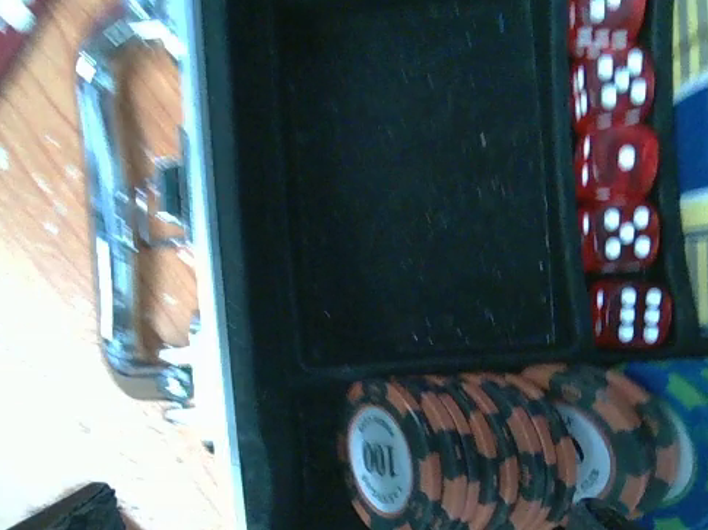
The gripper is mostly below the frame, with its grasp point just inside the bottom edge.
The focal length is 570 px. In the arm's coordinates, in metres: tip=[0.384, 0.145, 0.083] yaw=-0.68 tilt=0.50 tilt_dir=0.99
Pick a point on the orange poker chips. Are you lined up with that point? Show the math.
Orange poker chips: pixel (459, 462)
Where the gripper would land: (361, 452)
Gap right in the picture: about 0.022 m
Gap up in the picture: about 0.003 m
Picture right, in the arm's axes = (cos(yaw), sin(yaw)) = (cos(-0.68), sin(-0.68)) = (0.778, -0.629)
Picture up, in the arm's axes = (-sin(yaw), cos(yaw)) = (0.629, 0.778)
Move = gap right * picture right + gap up * picture up = 0.022 * (0.778, -0.629) + 0.003 * (0.629, 0.778) = (0.019, -0.012) m
Goal = tip + move = (0.384, 0.145) + (0.019, -0.012) = (0.403, 0.133) m
Length of the move = sqrt(0.019^2 + (-0.012)^2) = 0.022 m
Lined up (within 0.02 m)? 0.022 >= 0.02, so no
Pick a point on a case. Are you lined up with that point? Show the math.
Case: pixel (415, 190)
Where the gripper would land: (361, 452)
Gap right in the picture: about 0.015 m
Gap up in the picture: about 0.069 m
Picture right, in the arm's axes = (cos(yaw), sin(yaw)) = (cos(-0.68), sin(-0.68)) = (0.778, -0.629)
Picture up, in the arm's axes = (-sin(yaw), cos(yaw)) = (0.629, 0.778)
Move = gap right * picture right + gap up * picture up = 0.015 * (0.778, -0.629) + 0.069 * (0.629, 0.778) = (0.055, 0.044) m
Goal = tip + move = (0.384, 0.145) + (0.055, 0.044) = (0.439, 0.189) m
Length of the move = sqrt(0.055^2 + 0.044^2) = 0.070 m
Lined up (within 0.02 m)? 0.070 >= 0.02, so no
